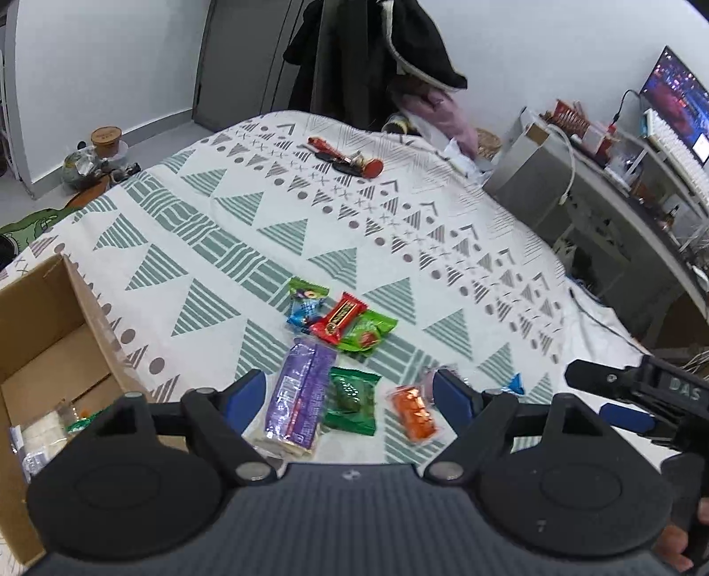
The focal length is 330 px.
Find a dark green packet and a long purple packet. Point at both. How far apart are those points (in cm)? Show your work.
Dark green packet: pixel (352, 401), depth ~ 28.0 cm
Long purple packet: pixel (299, 395), depth ~ 27.0 cm
Difference in the image plane ~ 4.6 cm
Depth difference = 28.0 - 27.0 = 1.0 cm
Total distance = sqrt(difference in the image plane**2 + depth difference**2) = sqrt(4.6**2 + 1.0**2) = 4.7 cm
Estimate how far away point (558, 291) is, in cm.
54.6
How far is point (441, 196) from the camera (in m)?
0.613
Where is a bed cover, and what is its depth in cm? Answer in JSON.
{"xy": [248, 231], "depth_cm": 41.6}
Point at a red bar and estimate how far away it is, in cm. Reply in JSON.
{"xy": [339, 317], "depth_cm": 34.8}
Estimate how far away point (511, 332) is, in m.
0.434
